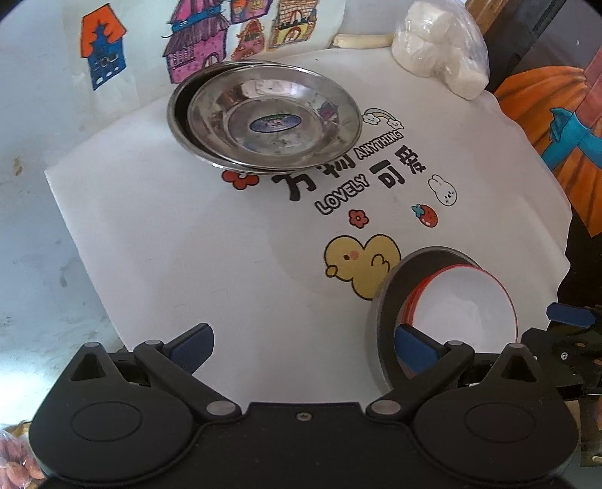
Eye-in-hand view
Range to the surface at (305, 162) (cm)?
20.9
Estimate how far from the lens the surface at (486, 182) is. Report lengths in cm.
32.3
Is the distance from the camera to the surface at (223, 44) smaller than the distance from the camera to the surface at (447, 46)? Write 1 for yes and 0 for no.
1
please estimate depth for the surface at (323, 132)
Report lengths in cm.
24.6
